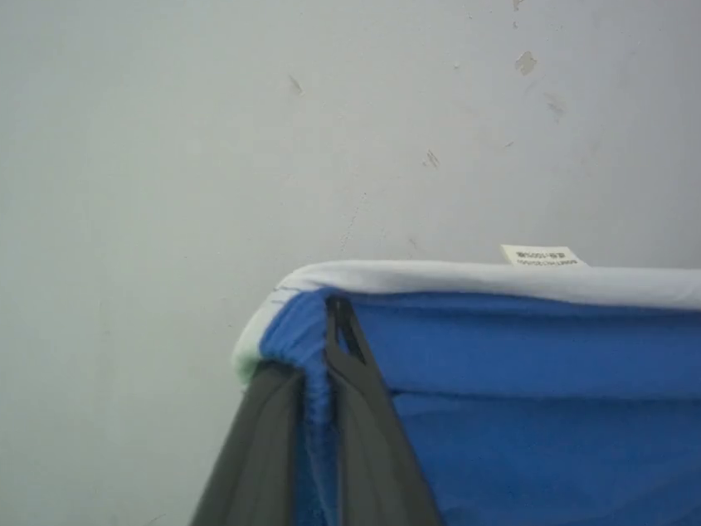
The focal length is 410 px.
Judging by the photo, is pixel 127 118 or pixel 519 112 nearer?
pixel 127 118

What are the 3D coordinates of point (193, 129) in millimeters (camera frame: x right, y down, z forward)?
(-118, -100, 298)

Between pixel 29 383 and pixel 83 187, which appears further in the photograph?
pixel 29 383

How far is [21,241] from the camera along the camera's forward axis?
307 mm

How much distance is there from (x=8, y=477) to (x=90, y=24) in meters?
0.436

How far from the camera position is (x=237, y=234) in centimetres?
33.1

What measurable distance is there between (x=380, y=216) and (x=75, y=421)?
0.343m

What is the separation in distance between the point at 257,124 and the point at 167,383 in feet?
0.815

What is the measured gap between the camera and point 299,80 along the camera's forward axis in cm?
29.9

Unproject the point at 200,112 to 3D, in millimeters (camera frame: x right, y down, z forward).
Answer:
(-112, -112, 295)

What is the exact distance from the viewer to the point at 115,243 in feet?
1.049

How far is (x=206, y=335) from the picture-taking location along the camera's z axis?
363 mm

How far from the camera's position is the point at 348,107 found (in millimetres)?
311

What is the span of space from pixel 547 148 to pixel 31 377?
1.618 feet

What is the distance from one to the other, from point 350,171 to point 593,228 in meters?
0.231

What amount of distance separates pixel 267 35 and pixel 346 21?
0.058m

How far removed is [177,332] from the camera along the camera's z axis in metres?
0.357

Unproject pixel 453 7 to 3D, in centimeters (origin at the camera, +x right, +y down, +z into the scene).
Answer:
(7.7, -19.1, 29.8)

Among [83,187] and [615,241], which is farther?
[615,241]

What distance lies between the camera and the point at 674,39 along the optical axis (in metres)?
0.337

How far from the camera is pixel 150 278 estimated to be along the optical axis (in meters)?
0.335

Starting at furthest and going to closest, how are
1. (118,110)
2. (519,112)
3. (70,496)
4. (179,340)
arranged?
(70,496), (179,340), (519,112), (118,110)

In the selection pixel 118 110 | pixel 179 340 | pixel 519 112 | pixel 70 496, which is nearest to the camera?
pixel 118 110
